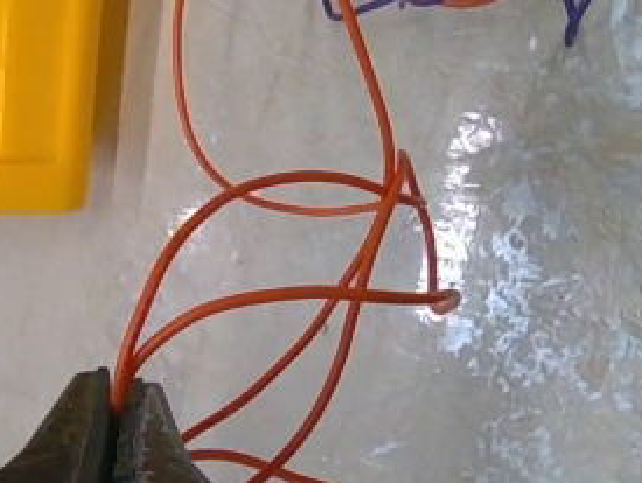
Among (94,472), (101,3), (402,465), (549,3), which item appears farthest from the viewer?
(402,465)

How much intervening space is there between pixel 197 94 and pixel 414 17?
0.067 m

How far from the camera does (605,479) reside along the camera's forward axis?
243 millimetres

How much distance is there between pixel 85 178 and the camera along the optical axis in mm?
256

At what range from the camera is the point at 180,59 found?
0.867ft

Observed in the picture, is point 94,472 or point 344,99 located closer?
point 94,472

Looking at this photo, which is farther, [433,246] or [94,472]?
[433,246]

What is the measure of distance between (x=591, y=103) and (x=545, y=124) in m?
0.011

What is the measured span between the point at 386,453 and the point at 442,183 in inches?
3.16

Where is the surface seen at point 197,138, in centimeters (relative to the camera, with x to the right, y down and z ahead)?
(-3.7, -3.0, 26.8)

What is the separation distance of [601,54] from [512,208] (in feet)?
0.136

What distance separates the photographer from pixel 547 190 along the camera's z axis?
234 mm

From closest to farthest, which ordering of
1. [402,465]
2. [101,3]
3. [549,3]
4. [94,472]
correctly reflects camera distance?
[94,472]
[549,3]
[101,3]
[402,465]

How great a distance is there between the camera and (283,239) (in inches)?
10.40

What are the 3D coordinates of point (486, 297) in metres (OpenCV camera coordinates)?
(0.042, 0.015, 0.245)

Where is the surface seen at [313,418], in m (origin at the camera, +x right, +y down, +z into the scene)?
(-0.003, 0.053, 0.273)

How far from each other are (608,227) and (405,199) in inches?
1.95

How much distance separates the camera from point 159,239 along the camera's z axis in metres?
0.281

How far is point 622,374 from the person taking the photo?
0.236m

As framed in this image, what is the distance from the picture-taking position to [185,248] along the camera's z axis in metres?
0.278

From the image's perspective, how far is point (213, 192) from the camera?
0.270 m

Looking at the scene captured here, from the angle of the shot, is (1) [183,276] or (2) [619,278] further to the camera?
(1) [183,276]

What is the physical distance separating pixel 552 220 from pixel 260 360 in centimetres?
9.4
